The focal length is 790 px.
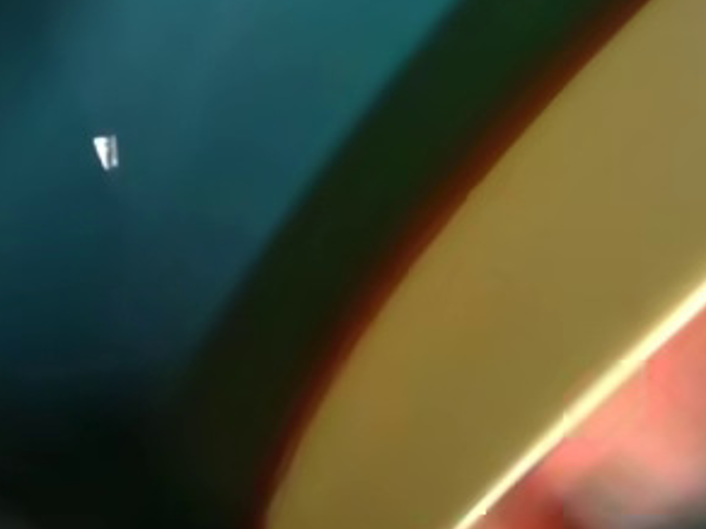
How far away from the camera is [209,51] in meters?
0.072

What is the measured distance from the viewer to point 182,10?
6.9cm

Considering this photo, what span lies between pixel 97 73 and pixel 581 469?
79 millimetres

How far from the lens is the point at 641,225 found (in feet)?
0.247

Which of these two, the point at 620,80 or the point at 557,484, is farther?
the point at 557,484

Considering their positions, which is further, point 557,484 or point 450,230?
point 557,484

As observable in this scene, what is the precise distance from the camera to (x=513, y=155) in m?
0.082

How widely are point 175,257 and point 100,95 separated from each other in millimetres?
18

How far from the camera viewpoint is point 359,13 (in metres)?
0.075

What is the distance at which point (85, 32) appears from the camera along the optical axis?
0.066m

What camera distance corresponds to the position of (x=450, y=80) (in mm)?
81

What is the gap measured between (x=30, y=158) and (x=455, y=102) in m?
0.042

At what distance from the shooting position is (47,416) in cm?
8.0

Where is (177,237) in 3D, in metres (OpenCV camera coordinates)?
(-0.018, -0.003, 0.079)

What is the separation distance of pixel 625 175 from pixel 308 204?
0.030 meters

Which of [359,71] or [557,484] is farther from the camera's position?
[557,484]

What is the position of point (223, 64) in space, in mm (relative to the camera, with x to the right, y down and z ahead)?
(-12, -18, 73)

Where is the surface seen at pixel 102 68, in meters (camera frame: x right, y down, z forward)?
(-0.022, -0.017, 0.069)

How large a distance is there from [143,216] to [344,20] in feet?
0.087

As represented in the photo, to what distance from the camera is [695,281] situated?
72 mm

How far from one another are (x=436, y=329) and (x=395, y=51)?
0.027 metres
